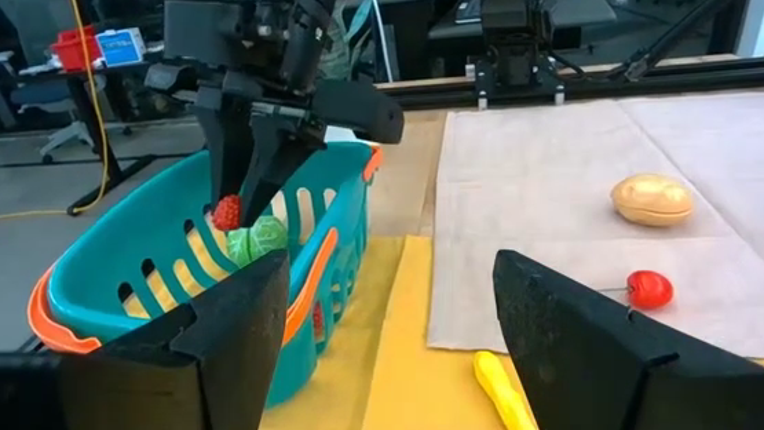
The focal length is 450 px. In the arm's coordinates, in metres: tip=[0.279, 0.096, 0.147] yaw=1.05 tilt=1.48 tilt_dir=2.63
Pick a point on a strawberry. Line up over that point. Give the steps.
Strawberry: pixel (229, 210)
Where the gripper would land: below the picture
Error right in the picture ≈ -0.105 m
Error up in the picture ≈ 0.179 m
Picture right, in the arm's axes = (cos(yaw), sin(yaw)) = (cos(1.05), sin(1.05)) = (0.498, 0.867)
Picture up, in the arm's axes = (-sin(yaw), cos(yaw)) = (-0.867, 0.498)
Move = error right · picture right + error up · picture up = -0.105 · (0.498, 0.867) + 0.179 · (-0.867, 0.498) = (-0.207, -0.002) m
New position = tip + move = (0.279, 0.096) + (-0.207, -0.002) = (0.072, 0.094) m
Length of the move = √((-0.207)² + (-0.002)²) = 0.207 m
Lined up to begin with (within 0.02 m)? 0.207 ≥ 0.02, so no
